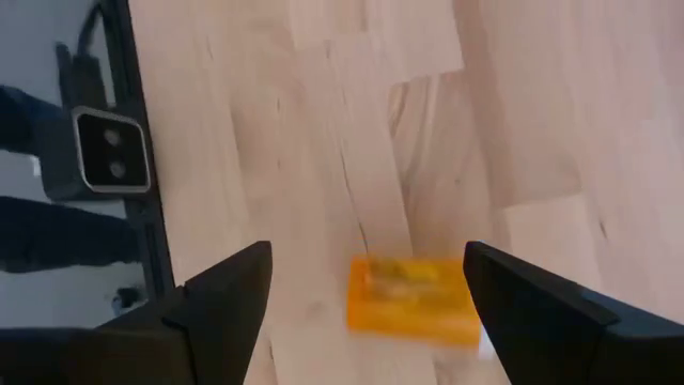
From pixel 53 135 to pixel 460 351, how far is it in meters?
0.24

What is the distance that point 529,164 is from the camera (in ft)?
0.60

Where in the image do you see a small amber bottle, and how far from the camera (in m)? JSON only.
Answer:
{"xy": [412, 302], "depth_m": 0.189}

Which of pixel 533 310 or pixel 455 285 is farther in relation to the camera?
pixel 455 285

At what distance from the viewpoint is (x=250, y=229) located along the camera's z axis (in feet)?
0.69

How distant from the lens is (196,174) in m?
0.21

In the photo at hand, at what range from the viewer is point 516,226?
185 mm

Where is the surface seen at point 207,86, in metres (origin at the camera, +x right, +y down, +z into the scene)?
(-0.082, -0.067, 0.213)

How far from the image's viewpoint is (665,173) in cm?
17.4

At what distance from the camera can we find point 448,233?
0.19 m

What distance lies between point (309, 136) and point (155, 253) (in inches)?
4.83

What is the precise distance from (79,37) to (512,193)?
273mm

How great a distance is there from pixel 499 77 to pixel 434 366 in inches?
6.40

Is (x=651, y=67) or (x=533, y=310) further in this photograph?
(x=651, y=67)

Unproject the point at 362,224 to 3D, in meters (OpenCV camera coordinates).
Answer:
(0.013, 0.017, 0.198)

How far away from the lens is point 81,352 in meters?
0.04

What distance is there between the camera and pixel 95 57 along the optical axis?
21.1 cm
